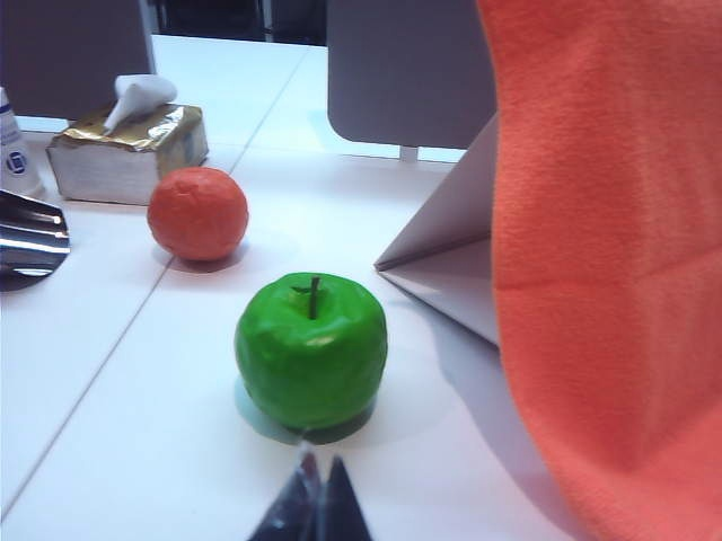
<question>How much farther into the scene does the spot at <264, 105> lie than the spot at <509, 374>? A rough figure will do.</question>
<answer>543 mm</answer>
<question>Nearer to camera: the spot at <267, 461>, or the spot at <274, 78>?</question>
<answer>The spot at <267, 461></answer>
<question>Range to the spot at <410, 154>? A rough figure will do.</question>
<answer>628 mm</answer>
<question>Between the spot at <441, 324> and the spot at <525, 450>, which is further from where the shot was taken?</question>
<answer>The spot at <441, 324></answer>
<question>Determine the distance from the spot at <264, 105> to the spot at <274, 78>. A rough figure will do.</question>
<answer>176 mm</answer>
